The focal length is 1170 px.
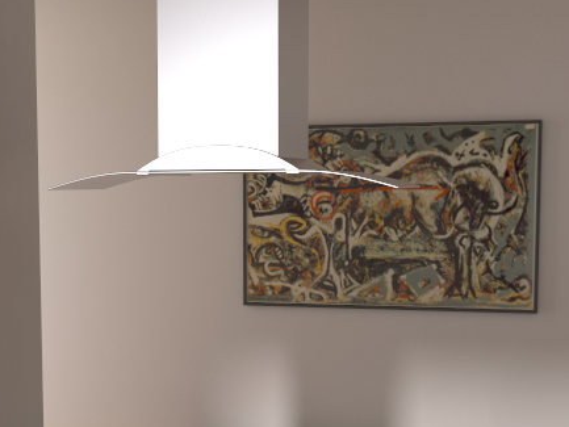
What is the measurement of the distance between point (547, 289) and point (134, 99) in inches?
79.6

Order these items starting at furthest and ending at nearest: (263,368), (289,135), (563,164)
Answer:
(263,368) > (563,164) > (289,135)

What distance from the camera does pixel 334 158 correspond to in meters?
5.15

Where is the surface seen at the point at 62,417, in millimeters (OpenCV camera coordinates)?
(-1074, 984, 5530)

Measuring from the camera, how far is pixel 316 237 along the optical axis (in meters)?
5.19

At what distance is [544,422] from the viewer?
498cm

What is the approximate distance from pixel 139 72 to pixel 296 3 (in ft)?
10.1

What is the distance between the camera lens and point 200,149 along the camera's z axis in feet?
7.55

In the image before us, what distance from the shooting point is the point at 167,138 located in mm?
2330

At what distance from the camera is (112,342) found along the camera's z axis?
545cm

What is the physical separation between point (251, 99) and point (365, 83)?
289cm

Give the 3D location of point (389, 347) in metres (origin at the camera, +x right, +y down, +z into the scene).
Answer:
(0.46, 0.59, 5.13)

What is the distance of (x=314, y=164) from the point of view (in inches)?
97.0

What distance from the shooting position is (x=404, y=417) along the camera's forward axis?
5.12m

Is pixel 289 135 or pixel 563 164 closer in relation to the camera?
pixel 289 135

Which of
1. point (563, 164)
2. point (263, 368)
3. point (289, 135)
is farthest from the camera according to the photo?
point (263, 368)

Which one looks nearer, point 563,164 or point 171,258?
point 563,164

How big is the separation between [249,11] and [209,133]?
0.80 feet

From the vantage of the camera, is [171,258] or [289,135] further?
[171,258]

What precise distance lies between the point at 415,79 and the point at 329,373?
1.33m

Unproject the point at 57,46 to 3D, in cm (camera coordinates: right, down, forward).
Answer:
(-107, -78, 548)

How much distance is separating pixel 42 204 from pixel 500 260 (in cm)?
214

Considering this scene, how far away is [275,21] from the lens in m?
2.27
